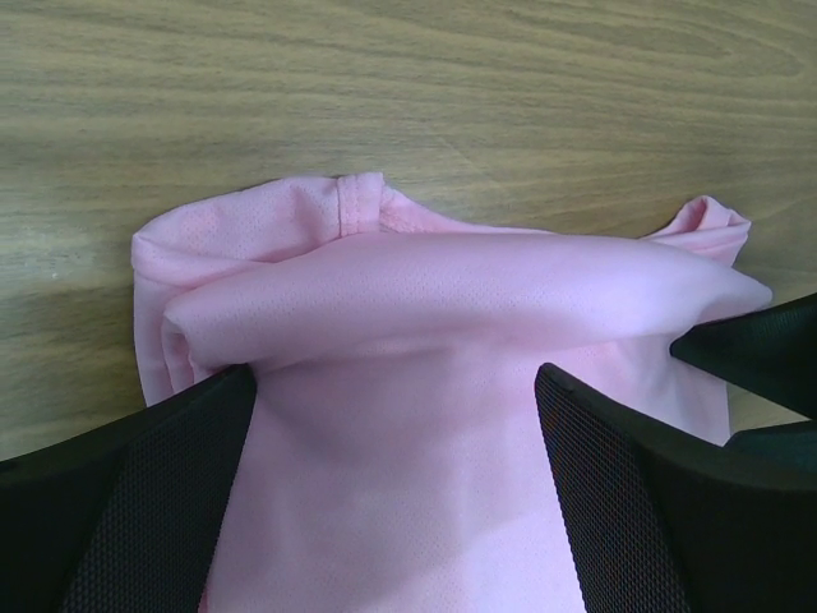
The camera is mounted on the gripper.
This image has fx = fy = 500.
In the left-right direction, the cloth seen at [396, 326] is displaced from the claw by 2 mm right.
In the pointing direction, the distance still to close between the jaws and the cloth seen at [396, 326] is 8 mm.
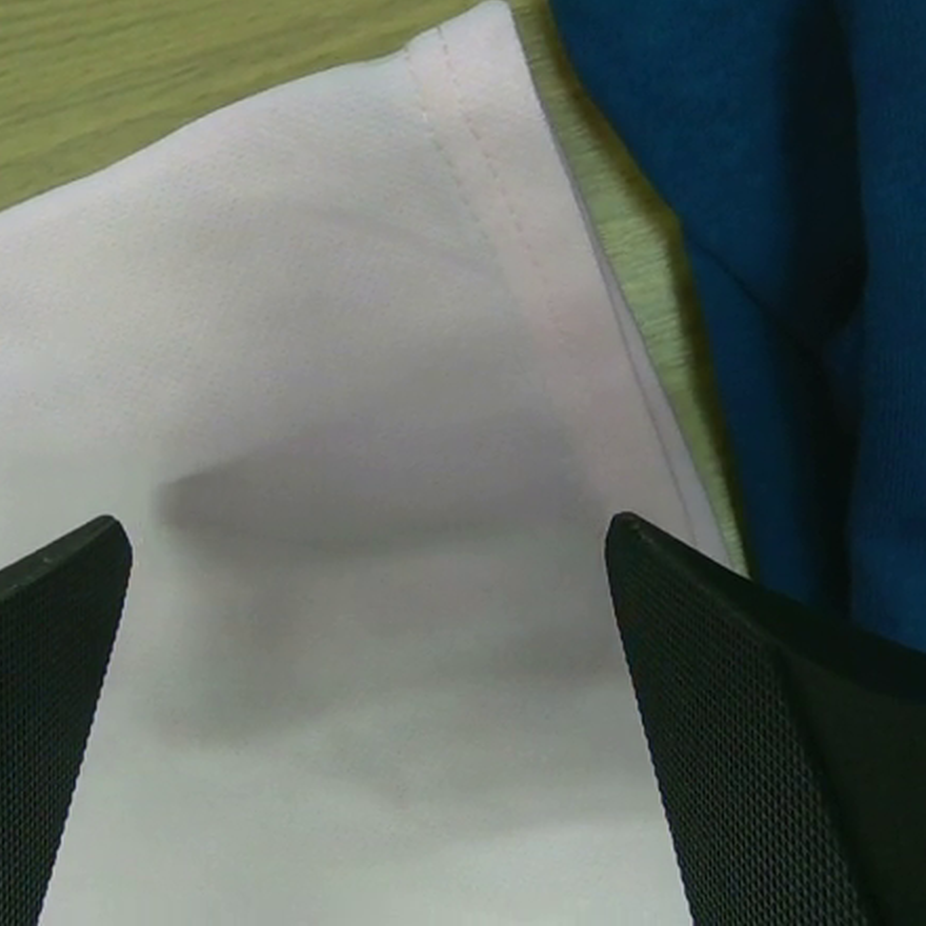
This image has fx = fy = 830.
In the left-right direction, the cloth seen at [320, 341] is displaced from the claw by 8 mm left.
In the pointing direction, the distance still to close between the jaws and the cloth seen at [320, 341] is 36 mm.
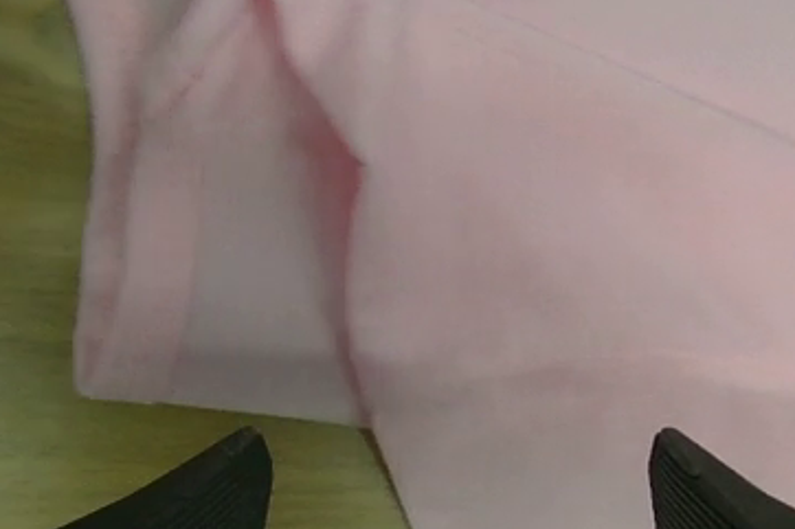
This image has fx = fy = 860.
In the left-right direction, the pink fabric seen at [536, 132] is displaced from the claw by 18 mm right.
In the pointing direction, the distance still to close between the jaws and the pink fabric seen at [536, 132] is 91 mm.
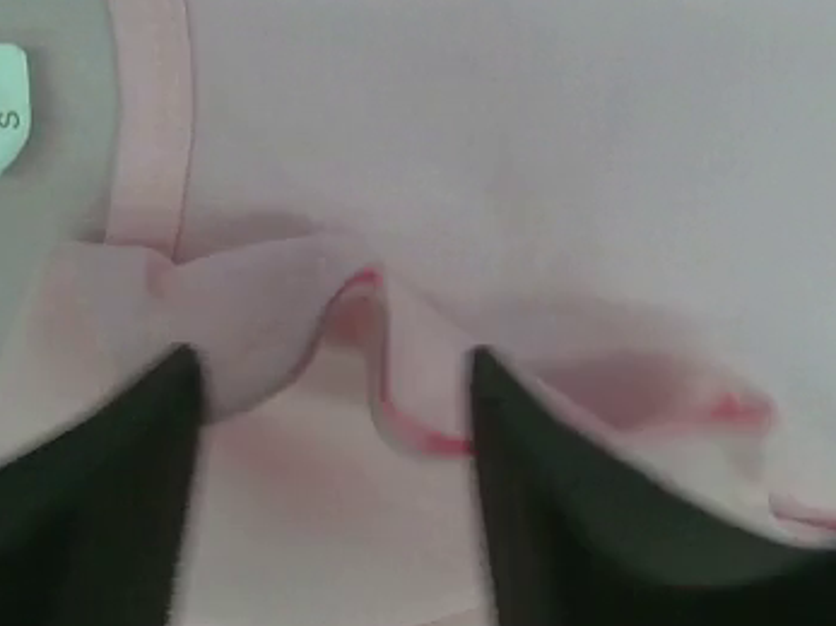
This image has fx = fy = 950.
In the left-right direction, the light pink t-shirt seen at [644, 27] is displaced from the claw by 62 mm right.
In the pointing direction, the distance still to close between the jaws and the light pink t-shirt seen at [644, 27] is 74 mm.
